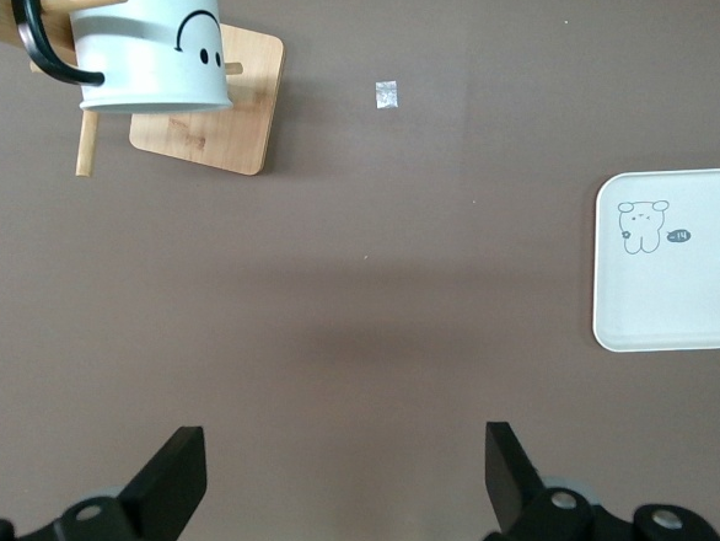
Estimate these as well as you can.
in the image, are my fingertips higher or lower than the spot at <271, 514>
higher
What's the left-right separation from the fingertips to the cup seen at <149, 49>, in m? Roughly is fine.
0.12 left
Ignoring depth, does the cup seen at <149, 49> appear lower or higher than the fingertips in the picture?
higher
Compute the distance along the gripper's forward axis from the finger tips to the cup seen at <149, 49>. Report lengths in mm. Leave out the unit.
129
